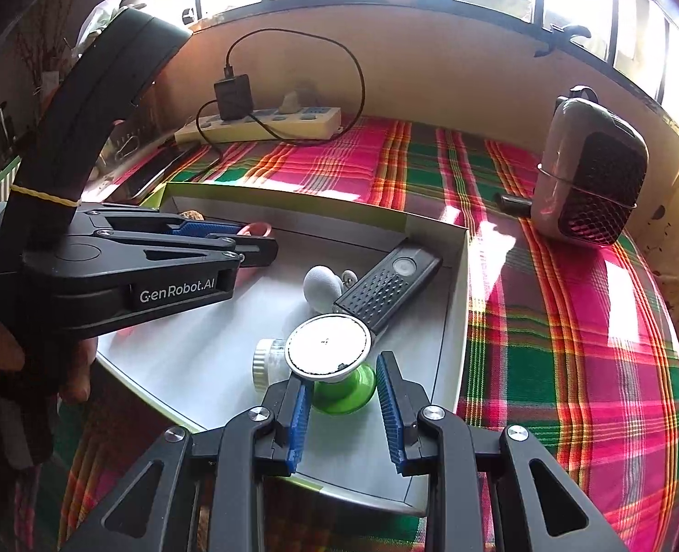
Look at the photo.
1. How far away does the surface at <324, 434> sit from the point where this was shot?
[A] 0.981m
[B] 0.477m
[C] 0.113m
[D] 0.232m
[C]
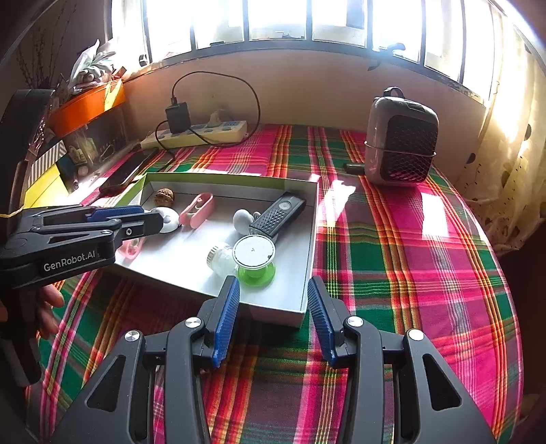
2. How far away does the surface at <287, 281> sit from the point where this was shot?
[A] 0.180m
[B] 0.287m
[A]
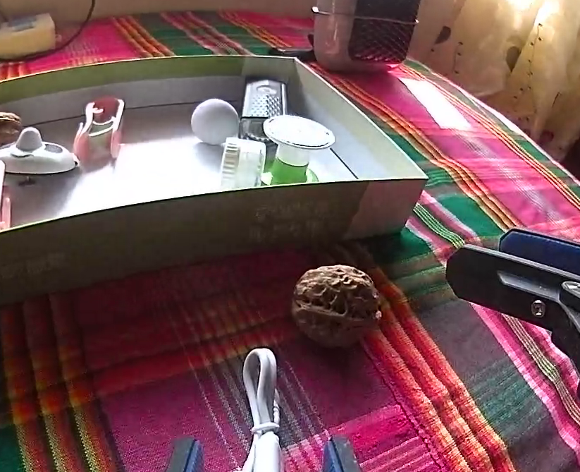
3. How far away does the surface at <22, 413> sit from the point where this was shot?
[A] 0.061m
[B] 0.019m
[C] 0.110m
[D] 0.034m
[C]
